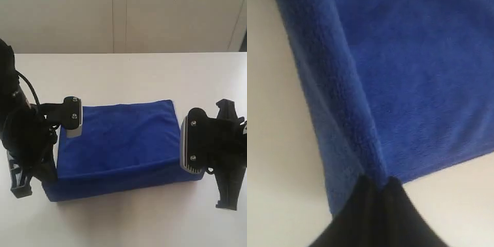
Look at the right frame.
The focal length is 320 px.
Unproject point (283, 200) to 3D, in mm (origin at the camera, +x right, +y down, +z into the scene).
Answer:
(-53, 47, 199)

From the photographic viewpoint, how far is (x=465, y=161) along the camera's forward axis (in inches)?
10.08

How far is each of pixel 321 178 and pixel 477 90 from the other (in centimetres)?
13.9

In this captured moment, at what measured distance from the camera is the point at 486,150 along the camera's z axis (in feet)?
0.859

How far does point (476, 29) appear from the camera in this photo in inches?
9.86

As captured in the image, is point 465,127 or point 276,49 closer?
point 276,49

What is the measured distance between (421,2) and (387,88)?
68 mm

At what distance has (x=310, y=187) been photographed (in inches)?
8.10

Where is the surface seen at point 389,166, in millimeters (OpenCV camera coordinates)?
(14, 30, 226)

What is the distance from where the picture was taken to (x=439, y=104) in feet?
0.783

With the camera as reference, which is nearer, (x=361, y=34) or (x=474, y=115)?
(x=361, y=34)

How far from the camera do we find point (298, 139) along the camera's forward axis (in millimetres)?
202

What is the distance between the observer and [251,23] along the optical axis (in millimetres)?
191

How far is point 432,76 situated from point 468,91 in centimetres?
3.5

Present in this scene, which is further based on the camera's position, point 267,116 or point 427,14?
point 427,14

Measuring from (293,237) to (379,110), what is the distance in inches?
3.82

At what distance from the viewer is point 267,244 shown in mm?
195

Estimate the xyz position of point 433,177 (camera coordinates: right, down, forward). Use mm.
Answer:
(47, 41, 244)

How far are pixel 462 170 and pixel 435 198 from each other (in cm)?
3.3

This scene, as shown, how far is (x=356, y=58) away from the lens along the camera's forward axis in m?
0.214

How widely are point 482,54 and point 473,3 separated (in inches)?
1.56
